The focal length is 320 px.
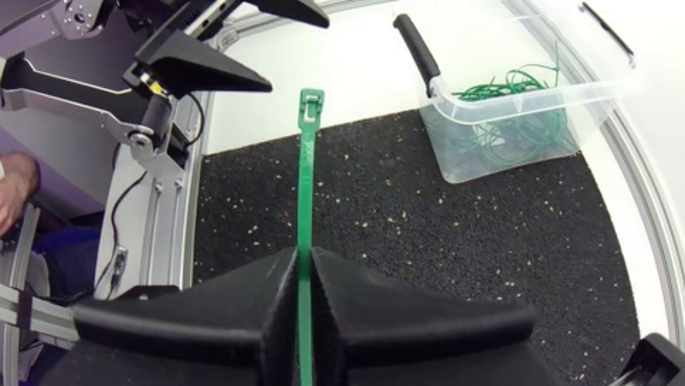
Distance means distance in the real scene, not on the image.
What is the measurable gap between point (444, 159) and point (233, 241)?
0.954 feet

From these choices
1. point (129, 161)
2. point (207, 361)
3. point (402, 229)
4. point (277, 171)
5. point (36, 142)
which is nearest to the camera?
point (207, 361)

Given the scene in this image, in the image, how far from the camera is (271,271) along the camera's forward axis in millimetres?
77

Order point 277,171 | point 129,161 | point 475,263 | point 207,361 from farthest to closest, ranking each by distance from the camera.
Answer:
point 129,161 > point 277,171 > point 475,263 > point 207,361

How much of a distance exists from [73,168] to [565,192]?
5.546 ft

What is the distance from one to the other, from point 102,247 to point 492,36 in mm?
714

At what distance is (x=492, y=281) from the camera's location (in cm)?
34.0

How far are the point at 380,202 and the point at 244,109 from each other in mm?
300

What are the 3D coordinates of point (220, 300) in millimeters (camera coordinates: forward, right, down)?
(51, -21, 19)

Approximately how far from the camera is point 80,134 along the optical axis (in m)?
1.132

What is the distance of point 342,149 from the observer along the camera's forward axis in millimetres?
457

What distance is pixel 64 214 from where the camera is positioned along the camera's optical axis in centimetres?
124.8

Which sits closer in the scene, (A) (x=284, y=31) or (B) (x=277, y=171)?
(B) (x=277, y=171)

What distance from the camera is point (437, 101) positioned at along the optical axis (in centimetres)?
26.1

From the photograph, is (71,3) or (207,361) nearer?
(207,361)

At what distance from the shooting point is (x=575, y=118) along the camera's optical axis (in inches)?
11.90

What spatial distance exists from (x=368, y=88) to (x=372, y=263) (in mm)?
291

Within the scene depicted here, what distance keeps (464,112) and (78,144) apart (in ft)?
5.247

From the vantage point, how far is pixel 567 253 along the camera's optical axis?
334 millimetres

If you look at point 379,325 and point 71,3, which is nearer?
point 379,325

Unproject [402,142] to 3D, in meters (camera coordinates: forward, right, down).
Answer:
(0.446, 0.085, -0.070)

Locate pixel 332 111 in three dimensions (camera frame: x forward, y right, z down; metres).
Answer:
(0.502, -0.015, -0.129)

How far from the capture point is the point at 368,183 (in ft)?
1.397
